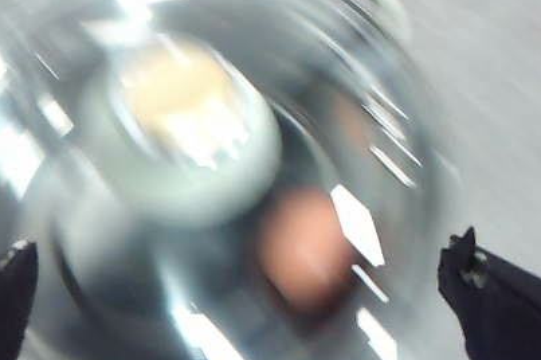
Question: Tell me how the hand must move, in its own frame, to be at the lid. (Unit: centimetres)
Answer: 2.7 centimeters to the left, 0.7 centimeters up, 8.8 centimeters forward.

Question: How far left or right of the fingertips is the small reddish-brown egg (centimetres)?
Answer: 3.4 centimeters to the right.

